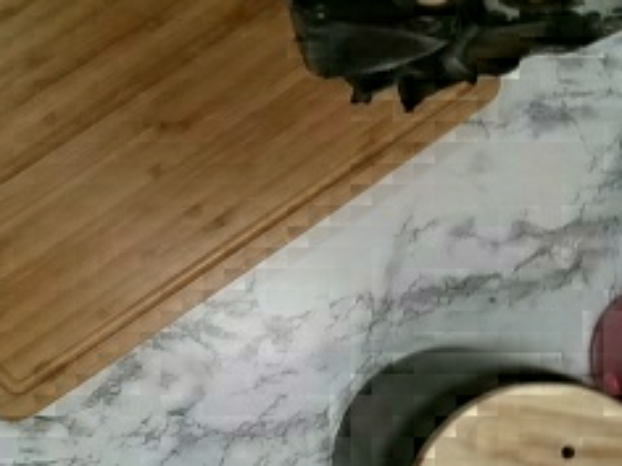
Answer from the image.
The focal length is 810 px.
[request] distance camera the surface at 172,451
[reply] About 531 millimeters.
[request] What is the distance between the surface at 56,140 and the surface at 428,319, measured point to point?
[reply] Just about 274 millimeters.
[request] What depth does the camera see the surface at 14,290 at?
[reply] The depth is 509 millimeters.
[request] I want to know how far the surface at 3,296 is from the camera.
[reply] I'd estimate 508 millimeters.
